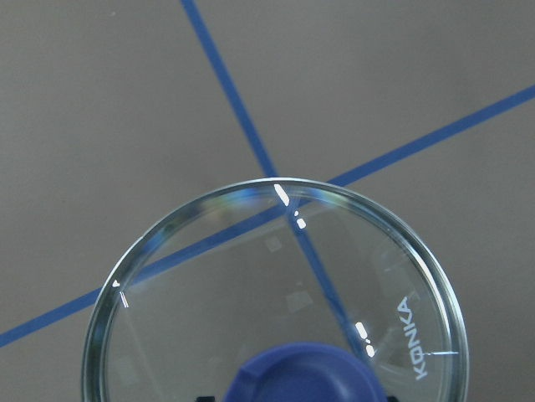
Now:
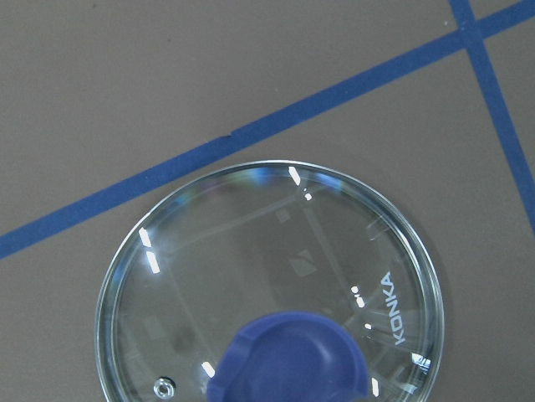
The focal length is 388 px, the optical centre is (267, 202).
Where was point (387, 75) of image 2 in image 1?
[221, 239]
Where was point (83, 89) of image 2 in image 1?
[42, 251]
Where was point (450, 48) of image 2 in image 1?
[260, 222]
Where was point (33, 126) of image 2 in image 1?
[14, 272]
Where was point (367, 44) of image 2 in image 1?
[208, 221]
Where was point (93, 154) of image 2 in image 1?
[47, 288]
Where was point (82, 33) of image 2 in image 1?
[42, 221]
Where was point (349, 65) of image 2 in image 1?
[197, 234]
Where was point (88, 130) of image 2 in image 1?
[44, 274]
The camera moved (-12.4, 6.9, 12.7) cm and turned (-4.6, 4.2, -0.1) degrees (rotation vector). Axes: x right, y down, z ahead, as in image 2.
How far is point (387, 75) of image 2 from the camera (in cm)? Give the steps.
Same point in image 1: (221, 239)
Lens distortion: small
Corrected for the turn = (221, 239) rotated by (4.6, -4.2, 0.1) degrees = (192, 208)
Shift in x = 192 - 387 = -195 px
Pixels from centre = 192 - 267 = -75 px
Depth = (focal length * move right - pixels from centre * move ahead) / shift = (388 * (-12.4) - (-75) * 12.7) / (-195) = (-4811.2 - (-952.5)) / (-195) = -3858.7 / (-195) = 19.8 cm
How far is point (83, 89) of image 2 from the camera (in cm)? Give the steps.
Same point in image 1: (42, 251)
Lens distortion: small
Corrected for the turn = (42, 251) rotated by (4.6, -4.2, 0.1) degrees = (4, 221)
Shift in y = 221 - 89 = 132 px
Pixels from centre = 221 - 202 = 19 px
Depth = (focal length * move down - pixels from centre * move ahead) / shift = (388 * 6.9 - 19 * 12.7) / 132 = (2677.2 - 241.3) / 132 = 2435.9 / 132 = 18.5 cm
